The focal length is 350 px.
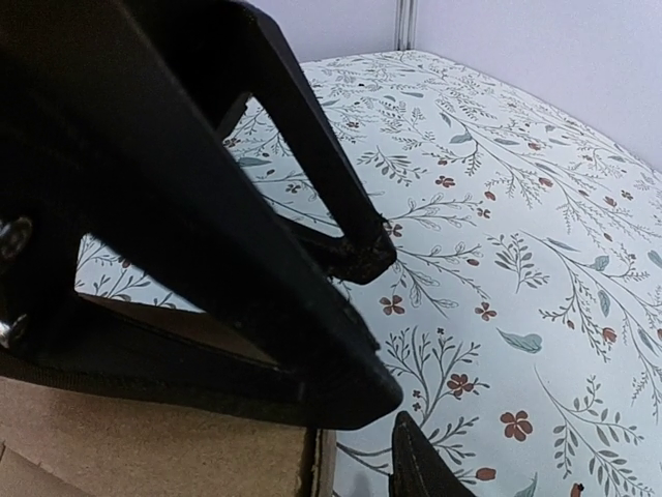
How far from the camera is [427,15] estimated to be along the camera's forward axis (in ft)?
1.92

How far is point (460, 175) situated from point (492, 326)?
0.499 ft

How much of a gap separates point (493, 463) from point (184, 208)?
0.16 meters

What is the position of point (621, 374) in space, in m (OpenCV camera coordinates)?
(0.168, 0.074, 0.148)

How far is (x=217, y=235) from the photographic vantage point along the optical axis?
0.107 ft

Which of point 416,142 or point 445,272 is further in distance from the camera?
point 416,142

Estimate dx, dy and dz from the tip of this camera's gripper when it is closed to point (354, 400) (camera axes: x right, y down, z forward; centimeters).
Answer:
(0.2, -2.8, -4.0)

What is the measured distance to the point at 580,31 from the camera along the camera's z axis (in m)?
0.35

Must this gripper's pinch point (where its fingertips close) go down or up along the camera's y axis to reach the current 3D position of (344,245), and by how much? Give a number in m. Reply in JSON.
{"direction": "up", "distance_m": 0.053}

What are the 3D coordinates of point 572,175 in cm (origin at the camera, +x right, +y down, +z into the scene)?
(24.3, -7.2, 29.6)

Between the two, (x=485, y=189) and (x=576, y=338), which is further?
(x=485, y=189)

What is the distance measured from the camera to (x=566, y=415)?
137 mm

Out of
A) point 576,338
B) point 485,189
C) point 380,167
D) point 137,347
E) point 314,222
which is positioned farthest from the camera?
point 380,167

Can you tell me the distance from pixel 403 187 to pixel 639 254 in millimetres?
214

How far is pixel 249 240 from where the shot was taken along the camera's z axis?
0.04m

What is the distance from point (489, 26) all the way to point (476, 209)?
1.452ft

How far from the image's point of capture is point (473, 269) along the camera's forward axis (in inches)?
8.28

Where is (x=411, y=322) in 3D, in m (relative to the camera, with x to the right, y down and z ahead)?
(0.042, 0.041, 0.184)

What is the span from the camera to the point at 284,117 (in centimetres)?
8.1

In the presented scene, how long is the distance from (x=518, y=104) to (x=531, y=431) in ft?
1.49

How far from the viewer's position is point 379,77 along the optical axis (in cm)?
48.3

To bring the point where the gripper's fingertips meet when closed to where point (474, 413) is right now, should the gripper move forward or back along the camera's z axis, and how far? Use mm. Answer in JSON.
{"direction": "forward", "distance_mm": 52}

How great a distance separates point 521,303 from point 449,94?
0.35 meters

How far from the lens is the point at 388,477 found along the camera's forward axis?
126mm

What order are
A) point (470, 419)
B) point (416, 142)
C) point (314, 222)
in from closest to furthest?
point (470, 419)
point (314, 222)
point (416, 142)

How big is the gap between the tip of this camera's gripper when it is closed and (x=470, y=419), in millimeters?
85
